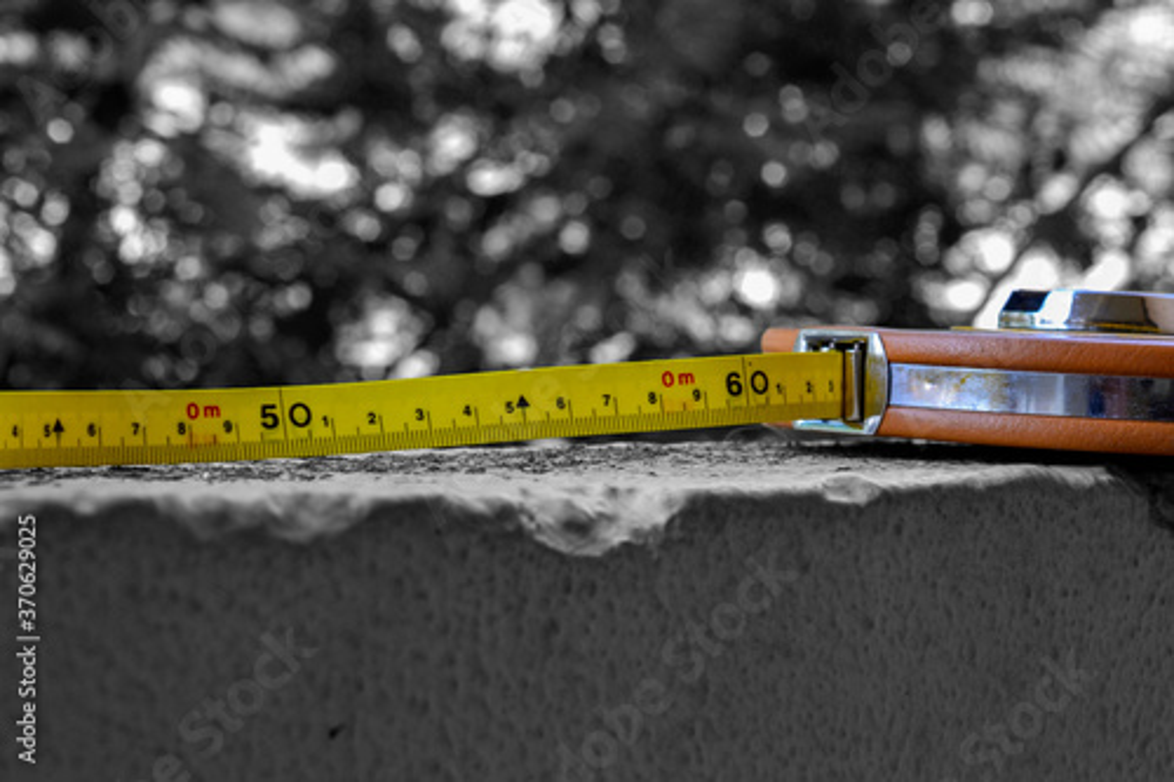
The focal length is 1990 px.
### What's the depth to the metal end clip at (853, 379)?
About 42 cm.

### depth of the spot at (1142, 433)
About 39 cm from the camera.

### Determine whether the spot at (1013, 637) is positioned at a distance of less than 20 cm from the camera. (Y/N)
N.

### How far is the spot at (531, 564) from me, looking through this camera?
Looks like 34 cm.

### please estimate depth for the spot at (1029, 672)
Estimated at 39 cm.

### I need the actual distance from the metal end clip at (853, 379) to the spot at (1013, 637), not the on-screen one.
7 cm or so.

